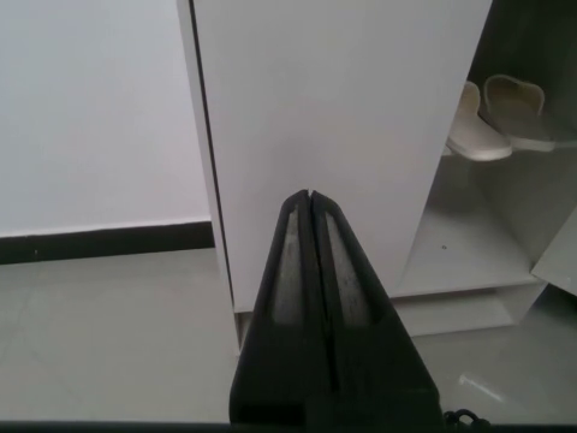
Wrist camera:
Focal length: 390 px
distance from camera to the point at column 358, row 194: 446 millimeters
the point at column 82, row 34 observed depth: 546 millimeters
3D distance between the point at column 417, row 262 and the point at column 22, row 248: 748 millimeters
the point at column 564, row 273 camera range: 590 millimeters
the point at column 82, row 34 distance from the point at column 358, row 194: 444 millimeters
camera-to-point at column 170, row 304 distance: 740 millimeters
camera range to the point at column 150, row 286: 766 millimeters
